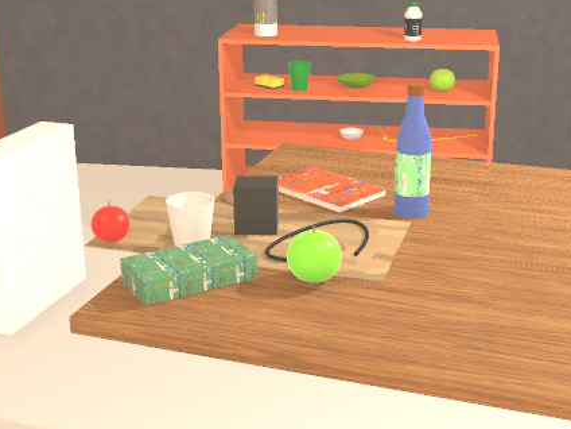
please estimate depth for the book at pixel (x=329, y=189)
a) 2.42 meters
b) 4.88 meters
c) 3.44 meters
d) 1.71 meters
d) 1.71 meters
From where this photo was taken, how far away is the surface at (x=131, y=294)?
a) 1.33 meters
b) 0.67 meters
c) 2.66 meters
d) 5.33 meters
a) 1.33 meters
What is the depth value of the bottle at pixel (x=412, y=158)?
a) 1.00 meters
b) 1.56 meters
b) 1.56 meters
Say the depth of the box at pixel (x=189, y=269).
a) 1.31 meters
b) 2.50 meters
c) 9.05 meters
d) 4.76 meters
a) 1.31 meters
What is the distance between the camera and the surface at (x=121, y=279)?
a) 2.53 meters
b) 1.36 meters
b) 1.36 meters
